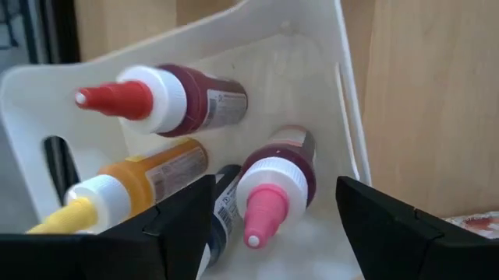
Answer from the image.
Prompt: What is the lateral distance, with direction, from the gripper tips to the white tub seen at (313,70)? A rough figure will do.
Response: right: 3 cm

Prompt: The gripper tips — how far from the pink-capped bottle seen at (272,187)? A rough figure will do.
Response: 2 cm

Prompt: how far do the fingers have to go forward to get to the white tub seen at (313,70)
A rough figure will do.
Response: 8 cm

